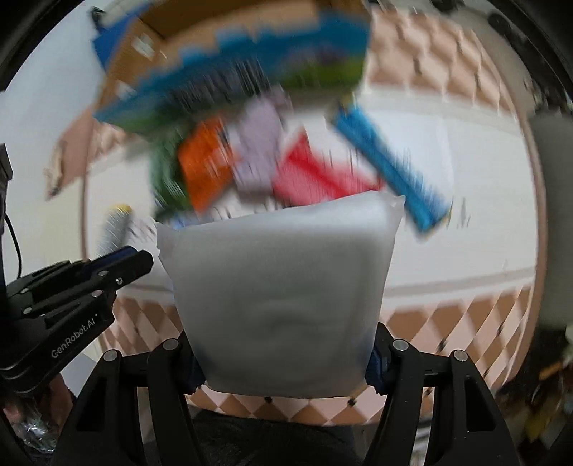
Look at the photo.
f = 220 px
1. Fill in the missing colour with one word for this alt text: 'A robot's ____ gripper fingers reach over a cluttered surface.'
Black
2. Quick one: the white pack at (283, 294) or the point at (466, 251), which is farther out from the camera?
point at (466, 251)
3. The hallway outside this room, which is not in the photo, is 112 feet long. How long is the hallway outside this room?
112 feet
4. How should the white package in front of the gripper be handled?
Hold it gently from both sides so that its wrapping isn't crushed or torn.
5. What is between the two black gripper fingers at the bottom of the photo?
A white, smooth-looking package is between the gripper fingers.
